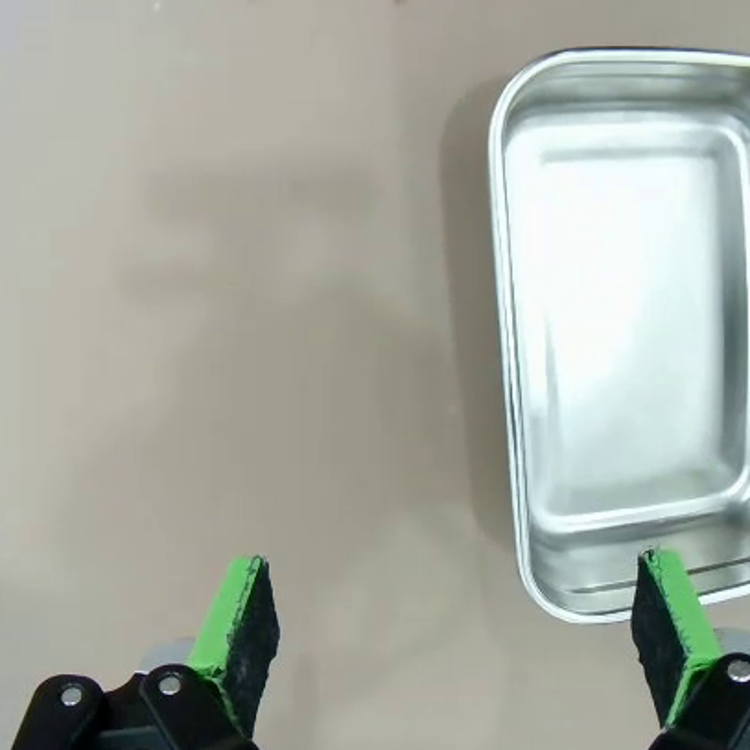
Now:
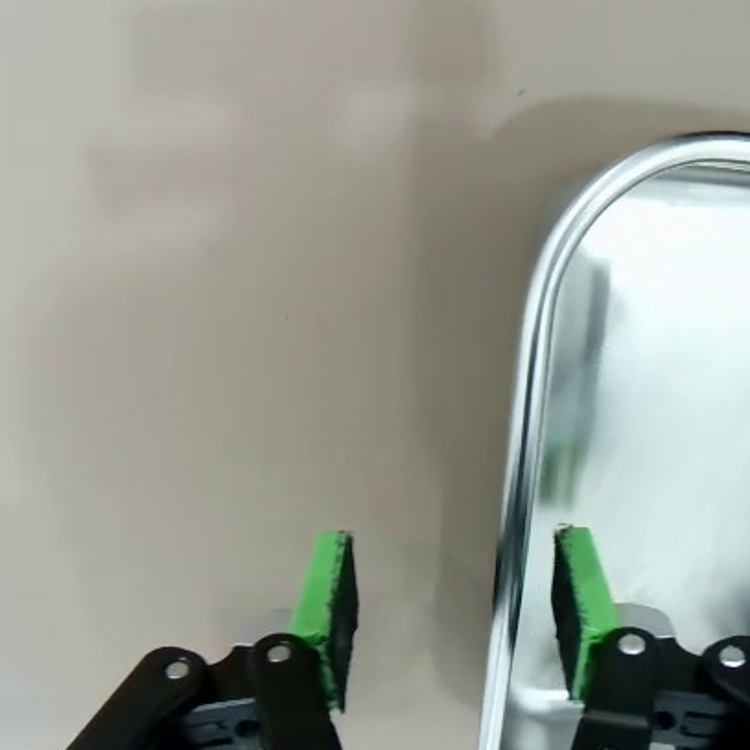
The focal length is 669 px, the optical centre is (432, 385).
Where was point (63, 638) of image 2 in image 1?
[168, 533]
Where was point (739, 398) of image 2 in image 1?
[651, 252]
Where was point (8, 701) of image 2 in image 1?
[106, 625]
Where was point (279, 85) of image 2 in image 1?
[332, 85]
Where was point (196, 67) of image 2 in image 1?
[279, 78]
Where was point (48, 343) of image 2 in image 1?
[178, 267]
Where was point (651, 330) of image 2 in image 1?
[579, 210]
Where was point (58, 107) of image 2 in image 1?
[187, 108]
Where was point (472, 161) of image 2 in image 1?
[451, 118]
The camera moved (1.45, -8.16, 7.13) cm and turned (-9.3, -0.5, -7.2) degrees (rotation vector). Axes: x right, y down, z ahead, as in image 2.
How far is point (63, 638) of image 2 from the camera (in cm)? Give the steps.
Same point in image 1: (168, 533)
Lens distortion: too large to triangulate
Depth: about 19.3 cm
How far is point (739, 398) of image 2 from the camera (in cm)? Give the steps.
Same point in image 1: (651, 252)
Lens distortion: too large to triangulate
Depth: about 16.0 cm
